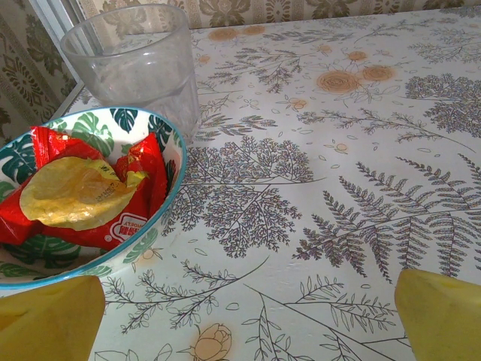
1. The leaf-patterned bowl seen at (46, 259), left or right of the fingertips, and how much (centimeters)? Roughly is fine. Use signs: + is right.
-11
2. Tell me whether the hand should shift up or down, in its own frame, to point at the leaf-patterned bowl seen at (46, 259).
down
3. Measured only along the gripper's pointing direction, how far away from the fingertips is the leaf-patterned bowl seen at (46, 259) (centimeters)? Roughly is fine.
6
